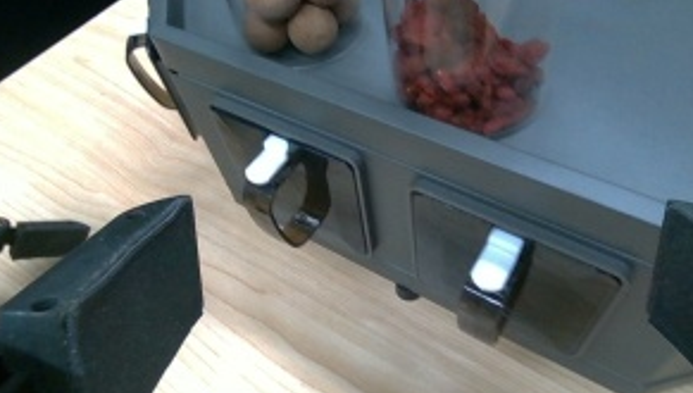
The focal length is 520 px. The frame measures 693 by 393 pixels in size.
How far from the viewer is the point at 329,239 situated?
301 millimetres

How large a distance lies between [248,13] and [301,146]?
6.2 centimetres

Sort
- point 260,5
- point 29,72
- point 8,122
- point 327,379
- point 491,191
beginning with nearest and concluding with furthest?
point 491,191, point 260,5, point 327,379, point 8,122, point 29,72

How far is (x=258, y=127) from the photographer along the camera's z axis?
234 millimetres

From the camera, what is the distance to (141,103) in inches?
16.89

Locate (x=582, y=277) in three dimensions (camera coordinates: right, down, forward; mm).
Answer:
(83, 28, 178)

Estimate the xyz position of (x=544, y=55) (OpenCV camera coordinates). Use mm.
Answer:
(71, -50, 180)

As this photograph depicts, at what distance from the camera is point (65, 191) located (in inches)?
15.05

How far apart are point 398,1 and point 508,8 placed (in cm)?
3.6

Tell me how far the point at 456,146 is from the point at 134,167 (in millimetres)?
286

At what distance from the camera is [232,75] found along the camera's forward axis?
224 mm

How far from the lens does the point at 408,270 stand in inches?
10.68

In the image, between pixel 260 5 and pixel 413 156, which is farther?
pixel 260 5

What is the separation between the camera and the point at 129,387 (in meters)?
0.074

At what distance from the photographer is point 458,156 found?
0.177 meters

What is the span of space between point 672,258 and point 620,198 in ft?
0.246

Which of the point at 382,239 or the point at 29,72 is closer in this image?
the point at 382,239

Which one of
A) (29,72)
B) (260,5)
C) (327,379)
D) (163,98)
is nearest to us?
(260,5)

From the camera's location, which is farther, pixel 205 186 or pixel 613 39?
pixel 205 186

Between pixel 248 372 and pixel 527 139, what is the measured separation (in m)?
0.190

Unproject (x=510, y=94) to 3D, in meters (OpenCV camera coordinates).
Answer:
(0.060, -0.037, 0.184)

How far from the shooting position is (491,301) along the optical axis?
0.185 metres
